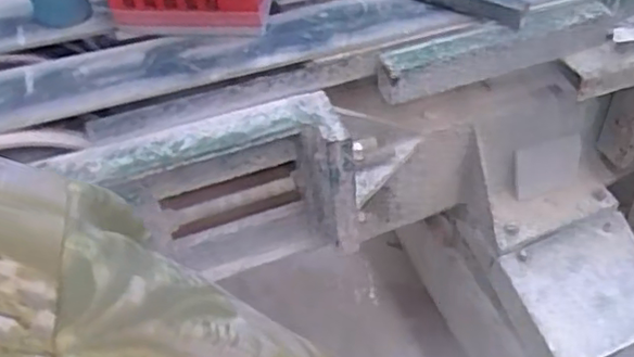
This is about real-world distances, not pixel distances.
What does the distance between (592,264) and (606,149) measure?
0.226m

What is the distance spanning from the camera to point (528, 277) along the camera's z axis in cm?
106.5

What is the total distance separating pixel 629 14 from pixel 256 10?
0.597 meters

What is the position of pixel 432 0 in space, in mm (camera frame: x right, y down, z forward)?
(176, -267, 971)

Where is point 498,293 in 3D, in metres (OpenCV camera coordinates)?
(0.318, 0.201, 1.105)

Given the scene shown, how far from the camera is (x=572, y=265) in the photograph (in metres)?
1.074

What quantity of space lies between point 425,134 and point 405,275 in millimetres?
671

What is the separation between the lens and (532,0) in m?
1.006

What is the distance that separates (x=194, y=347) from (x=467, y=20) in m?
0.868

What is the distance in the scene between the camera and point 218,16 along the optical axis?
3.005 feet

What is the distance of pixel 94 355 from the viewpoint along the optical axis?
140mm

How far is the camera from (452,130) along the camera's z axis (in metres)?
1.025

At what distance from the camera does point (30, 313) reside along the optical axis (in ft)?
0.444

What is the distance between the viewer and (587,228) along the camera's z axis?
1.114 meters

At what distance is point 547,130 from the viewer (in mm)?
1148

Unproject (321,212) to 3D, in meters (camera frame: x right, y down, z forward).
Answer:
(0.014, 0.048, 0.959)
